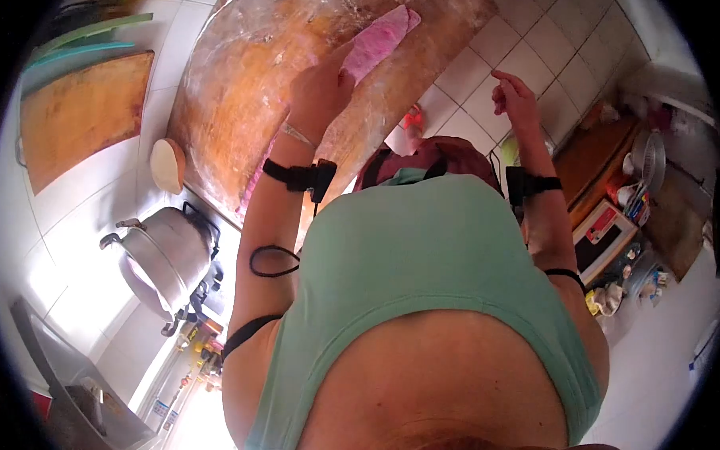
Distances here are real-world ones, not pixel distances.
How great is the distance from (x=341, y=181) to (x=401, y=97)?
23.2 centimetres

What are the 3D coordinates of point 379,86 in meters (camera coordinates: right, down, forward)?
(0.037, -0.271, 0.424)

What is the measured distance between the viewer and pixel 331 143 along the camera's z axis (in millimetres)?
506

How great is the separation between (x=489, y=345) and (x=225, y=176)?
69.6 centimetres

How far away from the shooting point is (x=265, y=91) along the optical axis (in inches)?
18.34

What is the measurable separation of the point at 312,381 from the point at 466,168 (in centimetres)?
40.4

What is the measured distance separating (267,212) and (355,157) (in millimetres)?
255

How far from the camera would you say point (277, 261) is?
354mm

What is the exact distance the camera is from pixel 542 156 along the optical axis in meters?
0.323

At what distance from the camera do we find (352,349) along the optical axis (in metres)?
0.166

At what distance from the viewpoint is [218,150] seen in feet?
1.863

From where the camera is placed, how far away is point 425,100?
3.828ft

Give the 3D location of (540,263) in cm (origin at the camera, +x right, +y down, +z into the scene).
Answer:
(30.0, 6.5, 32.0)

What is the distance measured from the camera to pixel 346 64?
371 millimetres

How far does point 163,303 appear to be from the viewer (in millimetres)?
484

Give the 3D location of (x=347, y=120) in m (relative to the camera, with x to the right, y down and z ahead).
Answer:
(-0.026, -0.214, 0.469)

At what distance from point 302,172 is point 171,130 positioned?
590mm

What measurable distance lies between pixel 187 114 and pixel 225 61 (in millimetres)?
205
